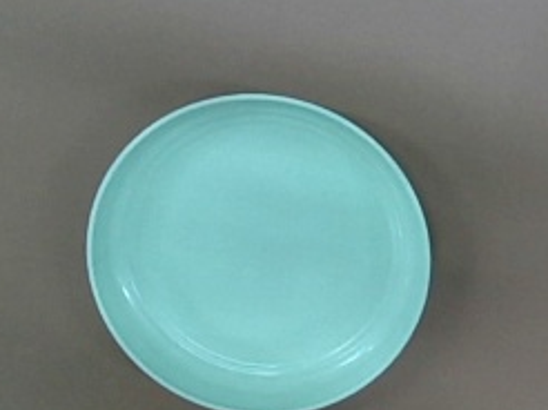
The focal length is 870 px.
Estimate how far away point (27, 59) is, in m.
0.49
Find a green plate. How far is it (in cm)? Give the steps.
Location: (261, 248)
Edge pixels: (87, 255), (428, 255)
Apparent size = 428 - 87 = 341 px
Real size ~ 19.7 cm
Depth = focal length * real size / apparent size = 870 * 19.7 / 341 = 50.3 cm
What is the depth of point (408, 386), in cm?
54.3
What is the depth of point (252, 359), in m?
0.53
